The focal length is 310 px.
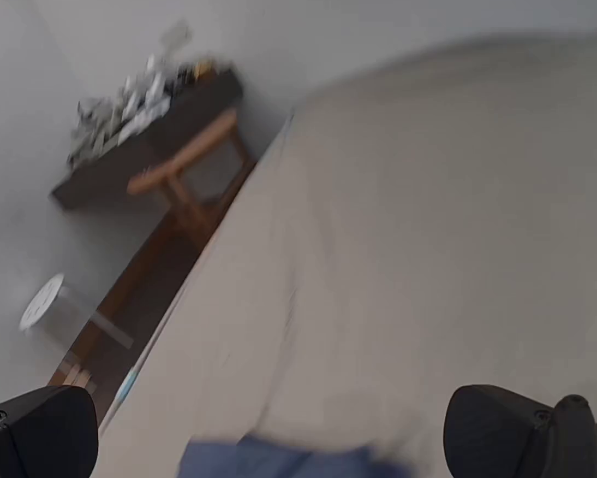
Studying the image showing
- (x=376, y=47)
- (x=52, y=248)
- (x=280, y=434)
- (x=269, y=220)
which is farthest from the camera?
(x=52, y=248)

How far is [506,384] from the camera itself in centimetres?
24.0

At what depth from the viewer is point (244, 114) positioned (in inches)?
54.71

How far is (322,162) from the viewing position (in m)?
0.70

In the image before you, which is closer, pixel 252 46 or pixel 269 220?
pixel 269 220

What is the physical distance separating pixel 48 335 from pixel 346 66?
188.3 cm

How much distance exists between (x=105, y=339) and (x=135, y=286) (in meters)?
0.38

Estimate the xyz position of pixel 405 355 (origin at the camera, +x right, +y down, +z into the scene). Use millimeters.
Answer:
(119, 127, 314)

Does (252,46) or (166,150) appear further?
(252,46)

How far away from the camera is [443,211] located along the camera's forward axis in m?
0.44

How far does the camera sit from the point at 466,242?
38.3 cm

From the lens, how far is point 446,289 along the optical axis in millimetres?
348

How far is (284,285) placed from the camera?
0.47 meters

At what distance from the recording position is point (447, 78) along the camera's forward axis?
769 mm

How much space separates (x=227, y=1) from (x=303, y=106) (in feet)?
1.87

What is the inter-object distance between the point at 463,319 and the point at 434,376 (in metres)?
0.07

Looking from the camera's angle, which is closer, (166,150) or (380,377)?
(380,377)

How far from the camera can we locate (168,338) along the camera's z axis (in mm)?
477

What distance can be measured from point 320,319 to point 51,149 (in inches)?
66.29

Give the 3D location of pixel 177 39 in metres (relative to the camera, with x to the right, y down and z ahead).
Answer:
(-0.539, -0.921, 1.158)

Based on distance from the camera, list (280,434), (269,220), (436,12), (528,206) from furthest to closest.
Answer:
(436,12)
(269,220)
(528,206)
(280,434)

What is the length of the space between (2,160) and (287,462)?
1737mm

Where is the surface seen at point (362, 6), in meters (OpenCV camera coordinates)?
(0.253, -0.850, 0.923)
